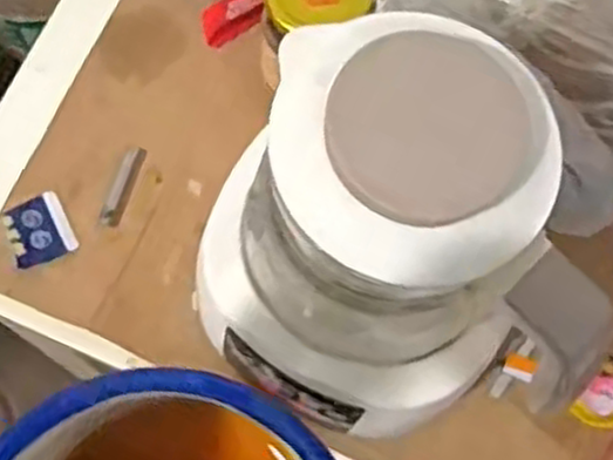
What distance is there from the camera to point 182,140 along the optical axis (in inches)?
22.27

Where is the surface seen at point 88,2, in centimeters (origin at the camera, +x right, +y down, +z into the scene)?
(-15.0, -15.6, 58.6)

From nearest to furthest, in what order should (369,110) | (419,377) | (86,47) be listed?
(369,110), (419,377), (86,47)

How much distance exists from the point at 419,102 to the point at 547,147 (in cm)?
5.5

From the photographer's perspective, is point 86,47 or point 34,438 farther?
point 86,47

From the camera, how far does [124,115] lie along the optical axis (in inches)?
21.98

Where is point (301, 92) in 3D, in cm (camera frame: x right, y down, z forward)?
(-0.2, -5.4, 34.1)

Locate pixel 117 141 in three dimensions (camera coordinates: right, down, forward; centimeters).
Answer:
(-12.2, -5.7, 55.5)

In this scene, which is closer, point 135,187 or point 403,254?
point 403,254

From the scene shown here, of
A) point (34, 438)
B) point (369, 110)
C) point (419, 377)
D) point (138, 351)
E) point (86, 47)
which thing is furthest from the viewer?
point (86, 47)

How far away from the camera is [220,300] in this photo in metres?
0.446

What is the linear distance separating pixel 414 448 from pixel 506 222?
0.233 m

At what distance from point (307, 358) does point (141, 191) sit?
0.178 meters

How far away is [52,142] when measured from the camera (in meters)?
0.553

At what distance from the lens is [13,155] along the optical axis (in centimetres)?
55.1

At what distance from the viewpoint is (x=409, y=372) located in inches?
17.19

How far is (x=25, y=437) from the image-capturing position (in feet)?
0.513

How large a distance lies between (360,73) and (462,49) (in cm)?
4.0

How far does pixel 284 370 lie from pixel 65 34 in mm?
286

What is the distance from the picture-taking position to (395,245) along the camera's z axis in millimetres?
335

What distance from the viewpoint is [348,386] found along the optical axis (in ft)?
1.440

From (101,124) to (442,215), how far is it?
0.995 feet
